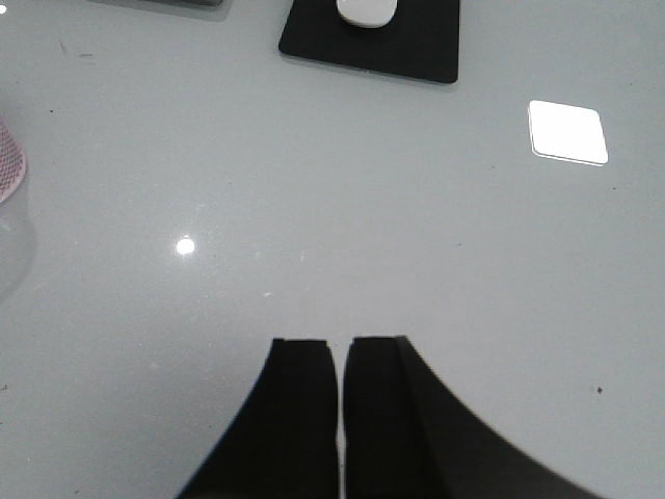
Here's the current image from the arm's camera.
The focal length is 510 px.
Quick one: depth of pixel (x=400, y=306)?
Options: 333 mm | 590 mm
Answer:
333 mm
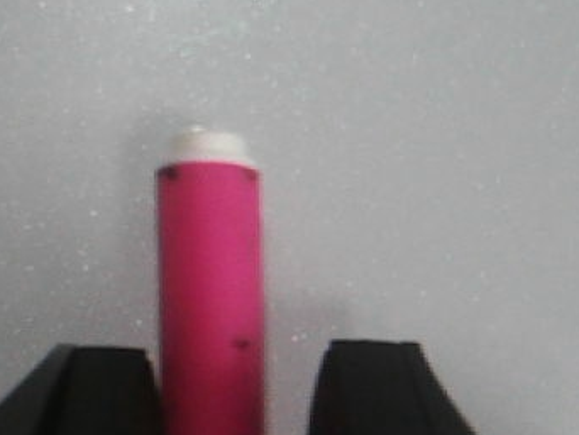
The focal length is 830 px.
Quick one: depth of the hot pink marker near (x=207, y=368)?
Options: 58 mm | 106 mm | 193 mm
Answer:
106 mm
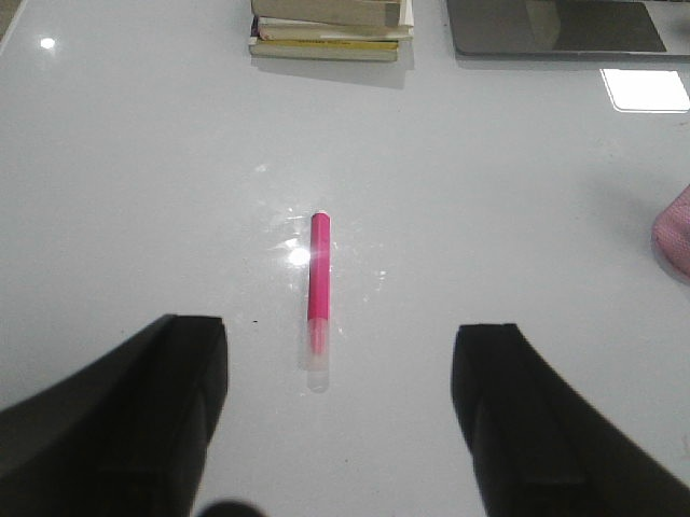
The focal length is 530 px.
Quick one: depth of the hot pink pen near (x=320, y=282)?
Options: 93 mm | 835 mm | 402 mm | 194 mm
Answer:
402 mm
